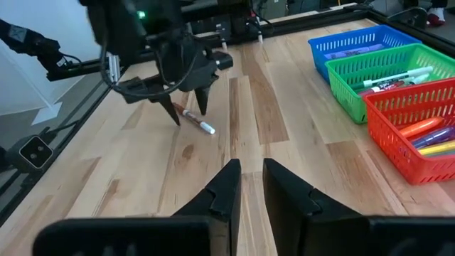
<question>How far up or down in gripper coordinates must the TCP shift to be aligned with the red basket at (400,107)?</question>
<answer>You'd move 0.021 m down.</answer>
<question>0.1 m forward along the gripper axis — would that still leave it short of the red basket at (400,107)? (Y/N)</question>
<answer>Y.</answer>
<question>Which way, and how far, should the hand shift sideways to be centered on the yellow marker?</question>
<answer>About 0.231 m to the right, I think.</answer>
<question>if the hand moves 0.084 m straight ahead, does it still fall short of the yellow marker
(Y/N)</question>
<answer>Y.</answer>
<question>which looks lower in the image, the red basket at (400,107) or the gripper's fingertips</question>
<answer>The gripper's fingertips are lower in the image.</answer>
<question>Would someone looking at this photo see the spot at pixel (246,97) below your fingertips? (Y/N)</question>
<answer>N.</answer>
